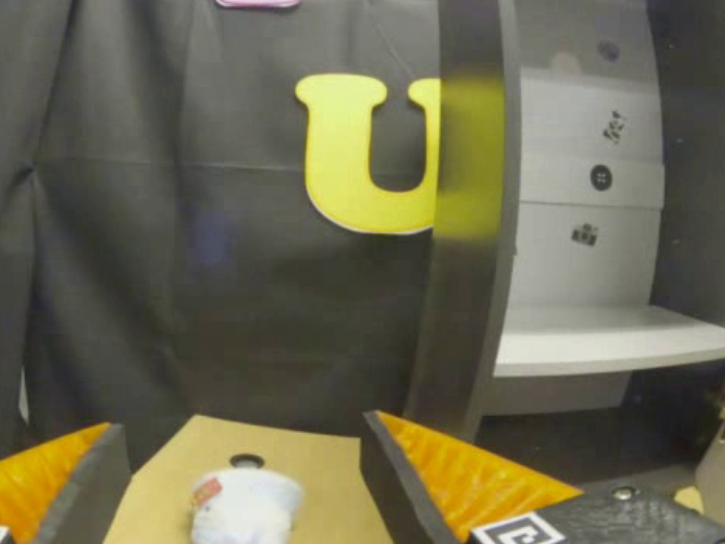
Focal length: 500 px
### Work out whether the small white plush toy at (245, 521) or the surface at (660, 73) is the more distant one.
the surface at (660, 73)

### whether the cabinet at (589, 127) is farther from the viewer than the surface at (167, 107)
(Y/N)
N

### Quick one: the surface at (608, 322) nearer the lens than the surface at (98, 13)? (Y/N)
Y

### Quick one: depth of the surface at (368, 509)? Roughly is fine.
703 millimeters

